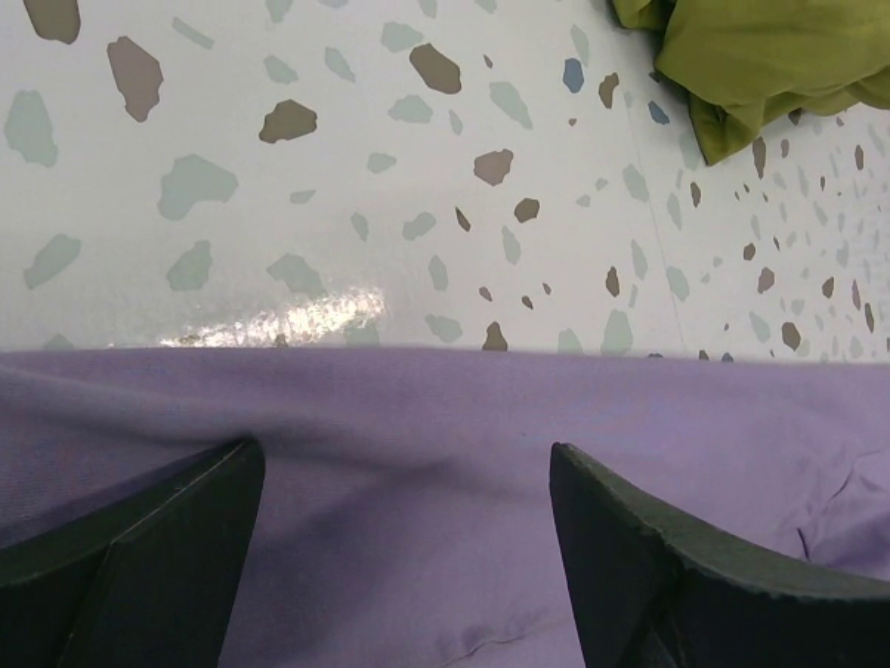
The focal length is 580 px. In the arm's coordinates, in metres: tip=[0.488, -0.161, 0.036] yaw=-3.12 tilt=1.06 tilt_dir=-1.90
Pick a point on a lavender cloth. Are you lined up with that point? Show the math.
Lavender cloth: at (404, 577)
Where the gripper would land if lowered vertically: (369, 451)
Gap right in the picture ≈ 0.014 m
Gap up in the picture ≈ -0.037 m
Picture right, in the arm's axes = (cos(yaw), sin(yaw)) = (cos(-3.12), sin(-3.12)) = (-1.000, -0.022)
Picture up, in the arm's axes = (-sin(yaw), cos(yaw)) = (0.022, -1.000)
Move = gap right × picture right + gap up × picture up = 0.014 × (-1.000, -0.022) + (-0.037) × (0.022, -1.000) = (-0.015, 0.037) m
Goal = tip + move = (0.488, -0.161) + (-0.015, 0.037) = (0.473, -0.124) m
Distance to move = √((-0.015)² + 0.037²) = 0.040 m
Lined up (within 0.02 m)? 0.040 ≥ 0.02, so no
